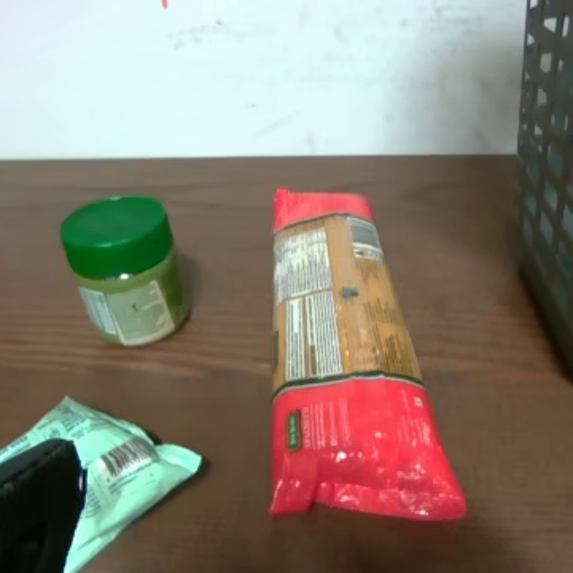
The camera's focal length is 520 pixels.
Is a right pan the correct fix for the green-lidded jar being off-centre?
no
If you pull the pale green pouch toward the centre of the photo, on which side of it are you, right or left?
right
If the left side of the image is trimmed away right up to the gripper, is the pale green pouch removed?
yes
